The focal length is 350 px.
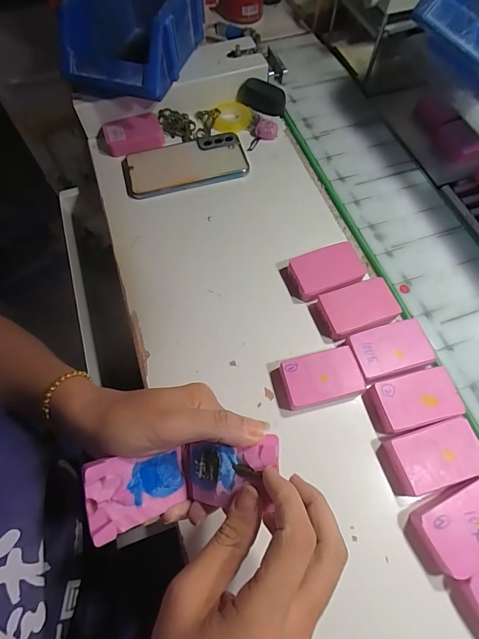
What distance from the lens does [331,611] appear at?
0.832 feet

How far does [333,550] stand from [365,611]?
124mm

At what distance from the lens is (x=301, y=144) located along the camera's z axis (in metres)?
0.454

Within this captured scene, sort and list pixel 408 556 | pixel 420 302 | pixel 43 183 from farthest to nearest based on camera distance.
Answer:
pixel 43 183 → pixel 420 302 → pixel 408 556

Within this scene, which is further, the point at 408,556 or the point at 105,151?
the point at 105,151

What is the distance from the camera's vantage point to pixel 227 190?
0.427m

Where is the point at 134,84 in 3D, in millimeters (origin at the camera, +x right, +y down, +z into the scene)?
(-119, -267, 395)

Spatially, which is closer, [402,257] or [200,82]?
[402,257]

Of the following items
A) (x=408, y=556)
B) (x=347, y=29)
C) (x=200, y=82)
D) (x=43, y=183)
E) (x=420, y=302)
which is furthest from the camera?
(x=43, y=183)

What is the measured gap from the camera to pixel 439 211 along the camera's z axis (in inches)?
15.74

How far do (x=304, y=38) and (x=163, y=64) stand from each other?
0.304m

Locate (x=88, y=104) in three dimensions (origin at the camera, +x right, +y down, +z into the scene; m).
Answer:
(-0.190, -0.271, 0.438)

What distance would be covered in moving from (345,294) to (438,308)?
0.095 m

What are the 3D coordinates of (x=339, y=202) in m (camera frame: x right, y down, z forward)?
(0.116, -0.137, 0.406)

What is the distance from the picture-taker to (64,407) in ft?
0.765

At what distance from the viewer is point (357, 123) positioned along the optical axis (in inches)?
18.32

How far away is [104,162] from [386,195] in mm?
361

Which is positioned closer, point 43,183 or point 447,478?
point 447,478

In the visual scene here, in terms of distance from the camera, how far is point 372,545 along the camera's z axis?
27.1 centimetres

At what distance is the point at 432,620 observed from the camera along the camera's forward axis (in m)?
0.252

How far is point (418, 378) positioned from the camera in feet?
1.006

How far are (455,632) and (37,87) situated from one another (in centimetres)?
95.9

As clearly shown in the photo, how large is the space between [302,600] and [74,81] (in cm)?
55.4
